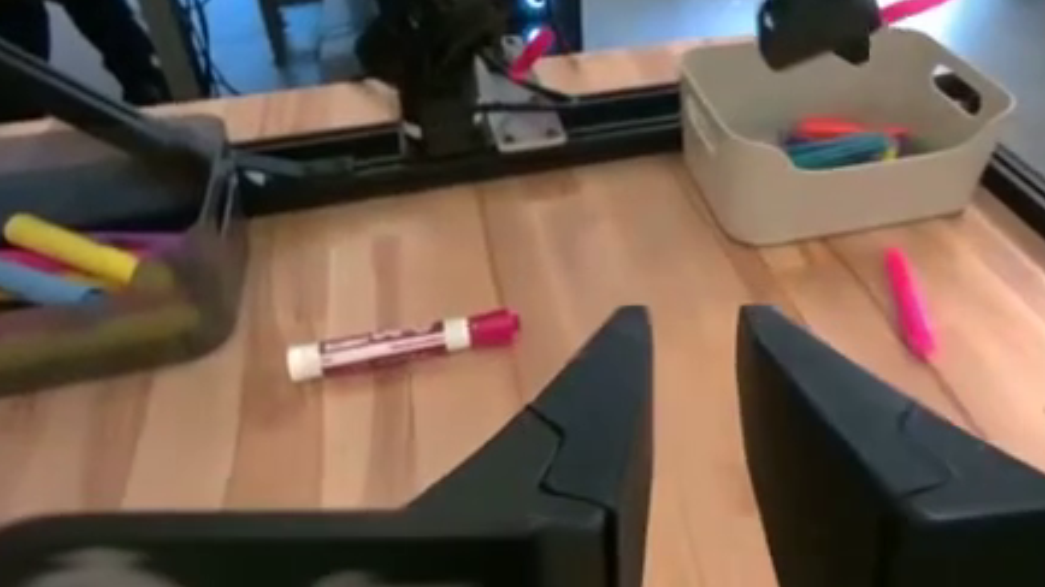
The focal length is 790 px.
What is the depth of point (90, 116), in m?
0.459
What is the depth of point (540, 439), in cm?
6.8
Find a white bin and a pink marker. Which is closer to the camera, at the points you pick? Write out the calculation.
White bin: at (774, 203), depth: about 48.0 cm
Pink marker: at (362, 352), depth: about 41.0 cm
Depths: 41.0 < 48.0
Answer: pink marker
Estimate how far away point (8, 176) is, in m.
0.465
